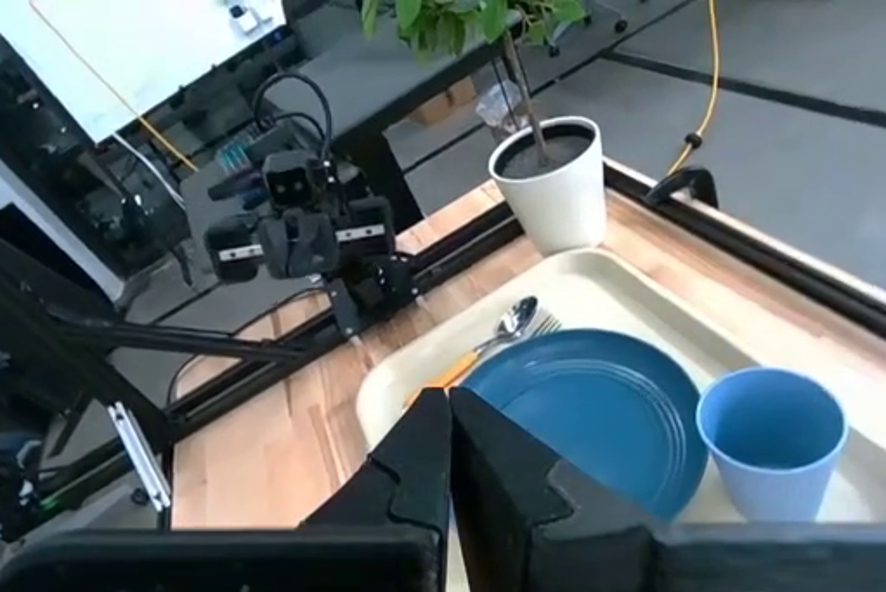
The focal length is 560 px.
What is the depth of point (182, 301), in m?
3.170
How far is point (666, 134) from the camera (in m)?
2.313
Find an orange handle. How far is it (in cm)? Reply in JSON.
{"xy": [455, 372], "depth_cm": 65.5}
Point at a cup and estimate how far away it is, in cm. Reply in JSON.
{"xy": [772, 424], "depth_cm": 39.3}
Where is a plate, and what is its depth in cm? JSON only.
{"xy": [586, 384], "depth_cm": 55.2}
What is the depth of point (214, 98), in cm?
313.7
